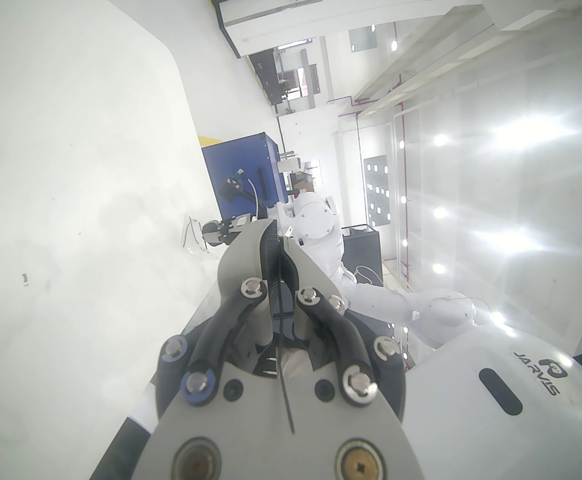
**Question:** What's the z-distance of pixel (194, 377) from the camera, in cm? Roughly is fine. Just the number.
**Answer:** 6

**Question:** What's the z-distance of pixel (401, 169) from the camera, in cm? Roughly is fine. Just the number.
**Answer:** 572

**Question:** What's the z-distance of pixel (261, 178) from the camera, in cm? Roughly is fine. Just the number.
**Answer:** 94

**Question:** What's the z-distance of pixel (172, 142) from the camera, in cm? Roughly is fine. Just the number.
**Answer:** 48

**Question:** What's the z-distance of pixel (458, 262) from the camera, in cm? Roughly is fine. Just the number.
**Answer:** 434

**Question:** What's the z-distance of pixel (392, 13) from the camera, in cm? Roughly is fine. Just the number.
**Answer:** 328

